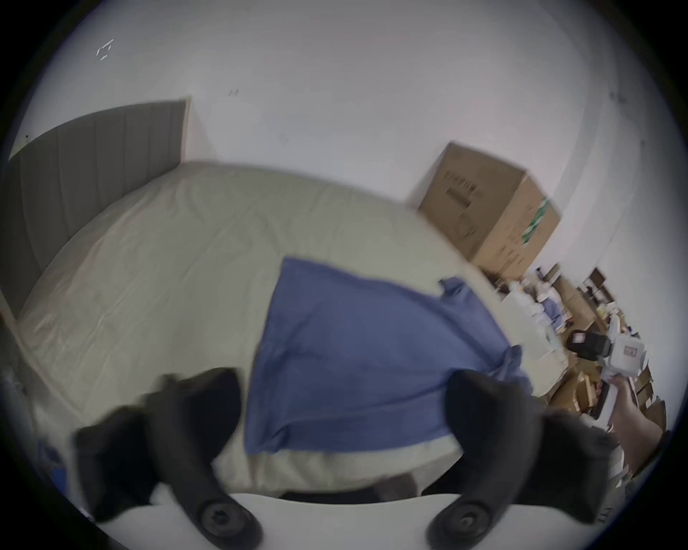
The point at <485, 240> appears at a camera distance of 73.0 cm.
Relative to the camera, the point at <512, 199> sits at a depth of 59.7 cm.
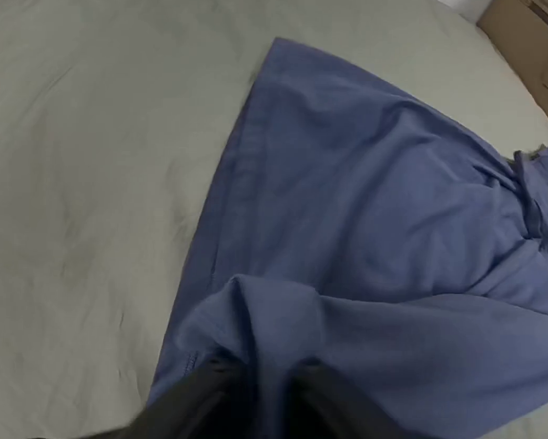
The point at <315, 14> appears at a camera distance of 36.3 cm.
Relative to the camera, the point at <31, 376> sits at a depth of 11.2 cm.
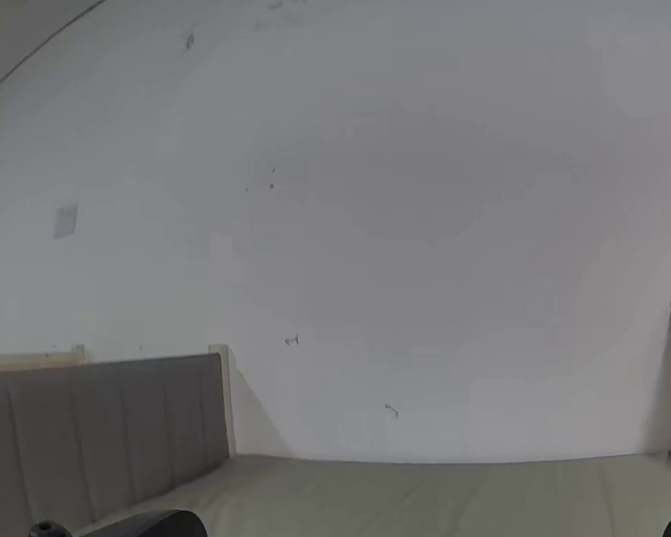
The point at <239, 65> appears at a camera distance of 162.0 cm.
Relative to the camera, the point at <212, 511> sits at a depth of 81.5 cm.
